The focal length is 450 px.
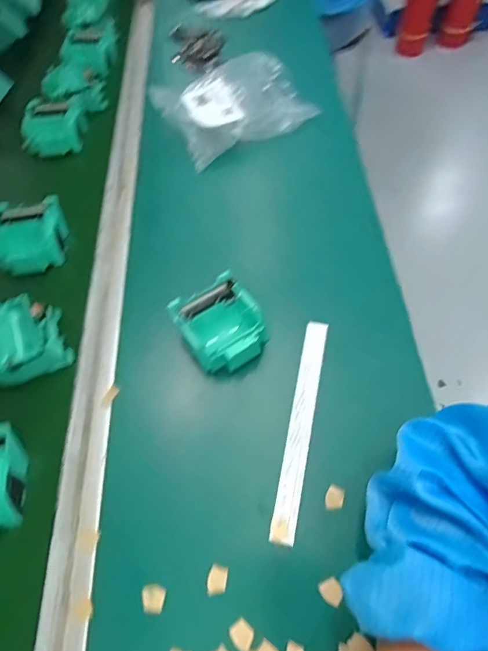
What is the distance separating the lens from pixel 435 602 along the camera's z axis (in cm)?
24.2

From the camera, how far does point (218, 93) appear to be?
616 mm

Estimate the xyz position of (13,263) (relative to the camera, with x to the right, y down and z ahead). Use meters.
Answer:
(-0.261, -0.071, 0.504)

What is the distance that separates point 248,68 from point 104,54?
263 millimetres

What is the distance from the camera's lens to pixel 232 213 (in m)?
0.60

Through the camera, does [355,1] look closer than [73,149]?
No

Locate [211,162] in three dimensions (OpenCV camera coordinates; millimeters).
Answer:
(-44, -218, 594)

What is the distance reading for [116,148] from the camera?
627 mm

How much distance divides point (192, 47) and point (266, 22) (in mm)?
185

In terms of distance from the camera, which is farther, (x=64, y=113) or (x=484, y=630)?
(x=64, y=113)

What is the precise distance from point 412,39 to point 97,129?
184.9 cm

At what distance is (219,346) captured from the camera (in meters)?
0.41

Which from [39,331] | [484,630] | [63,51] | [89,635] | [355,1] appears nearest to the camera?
[484,630]

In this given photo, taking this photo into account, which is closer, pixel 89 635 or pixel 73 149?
pixel 89 635

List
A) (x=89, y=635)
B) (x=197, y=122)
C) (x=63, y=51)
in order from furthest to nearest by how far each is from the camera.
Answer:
(x=63, y=51)
(x=197, y=122)
(x=89, y=635)

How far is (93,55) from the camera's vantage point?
2.370 ft

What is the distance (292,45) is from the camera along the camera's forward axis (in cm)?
83.7

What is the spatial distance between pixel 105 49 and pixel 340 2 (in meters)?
0.75

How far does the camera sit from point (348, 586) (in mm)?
261

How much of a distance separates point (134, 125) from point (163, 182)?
11.3 centimetres

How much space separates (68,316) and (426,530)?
0.52 m

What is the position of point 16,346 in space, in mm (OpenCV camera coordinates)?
(-215, 20, 420)

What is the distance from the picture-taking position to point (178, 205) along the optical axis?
0.61 m
